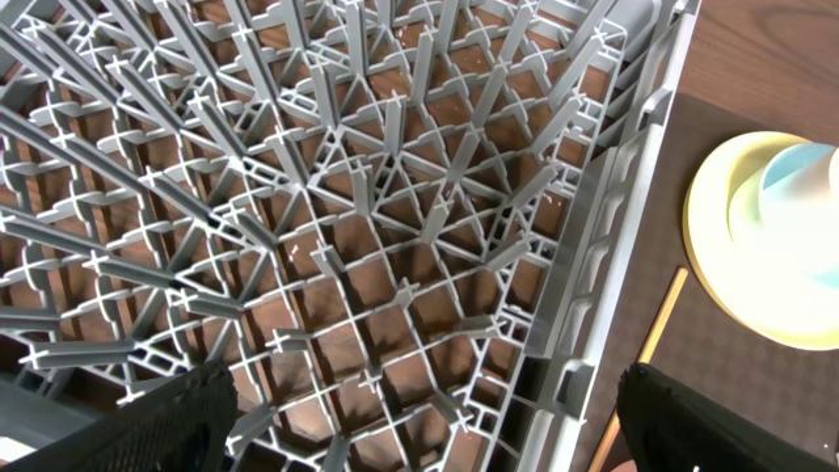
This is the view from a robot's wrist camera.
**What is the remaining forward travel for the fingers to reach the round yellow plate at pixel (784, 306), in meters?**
around 0.220 m

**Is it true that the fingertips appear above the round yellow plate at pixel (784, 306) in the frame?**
no

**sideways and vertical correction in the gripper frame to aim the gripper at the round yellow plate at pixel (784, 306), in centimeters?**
right by 30.1 cm, then down by 13.4 cm

